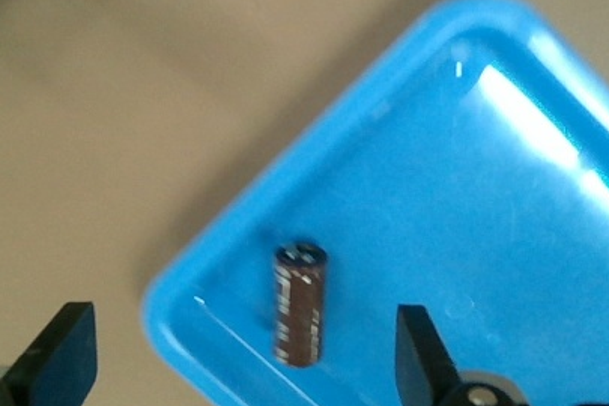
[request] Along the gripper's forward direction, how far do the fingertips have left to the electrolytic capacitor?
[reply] about 13.1 centimeters
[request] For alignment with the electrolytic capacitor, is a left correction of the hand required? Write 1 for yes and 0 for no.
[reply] 0
